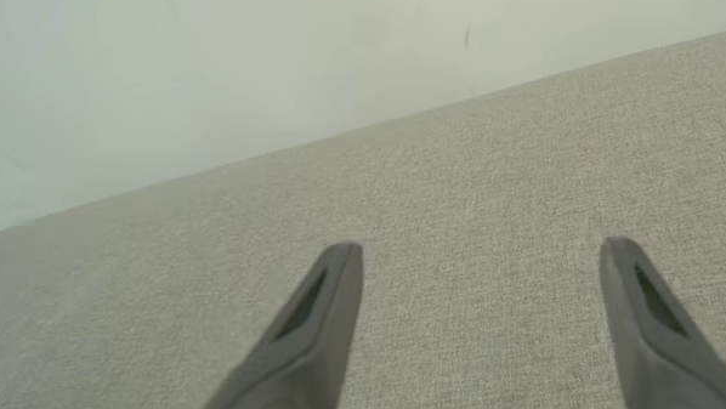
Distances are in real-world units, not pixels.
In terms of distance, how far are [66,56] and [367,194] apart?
513 mm

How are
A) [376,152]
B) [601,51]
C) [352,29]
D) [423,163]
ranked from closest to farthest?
[423,163]
[376,152]
[601,51]
[352,29]

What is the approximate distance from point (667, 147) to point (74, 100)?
0.684 m

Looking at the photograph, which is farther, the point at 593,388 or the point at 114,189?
the point at 114,189

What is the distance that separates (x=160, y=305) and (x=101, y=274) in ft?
0.296

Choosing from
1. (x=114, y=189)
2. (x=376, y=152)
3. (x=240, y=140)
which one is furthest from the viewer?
(x=114, y=189)

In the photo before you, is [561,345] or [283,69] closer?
[561,345]

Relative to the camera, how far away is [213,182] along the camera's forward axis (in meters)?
0.502

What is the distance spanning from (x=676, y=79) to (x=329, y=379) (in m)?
0.323

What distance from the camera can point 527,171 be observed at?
305mm

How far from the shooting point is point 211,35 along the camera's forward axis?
67.0 cm

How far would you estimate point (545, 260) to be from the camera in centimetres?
24.3

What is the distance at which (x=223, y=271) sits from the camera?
0.355 m

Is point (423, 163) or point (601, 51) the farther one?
point (601, 51)

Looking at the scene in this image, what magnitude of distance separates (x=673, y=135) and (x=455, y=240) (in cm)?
12.5

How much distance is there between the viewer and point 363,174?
1.279 feet

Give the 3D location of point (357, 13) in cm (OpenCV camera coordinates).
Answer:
(-0.3, -18.9, 61.3)

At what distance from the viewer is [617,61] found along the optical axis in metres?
0.400

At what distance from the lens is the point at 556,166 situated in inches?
11.72

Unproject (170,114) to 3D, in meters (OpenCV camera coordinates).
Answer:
(-0.211, -0.100, 0.738)

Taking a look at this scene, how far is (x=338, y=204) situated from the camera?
0.365 m

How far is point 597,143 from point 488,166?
2.43 inches

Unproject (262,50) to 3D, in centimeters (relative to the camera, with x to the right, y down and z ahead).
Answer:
(-9.9, -16.0, 66.2)
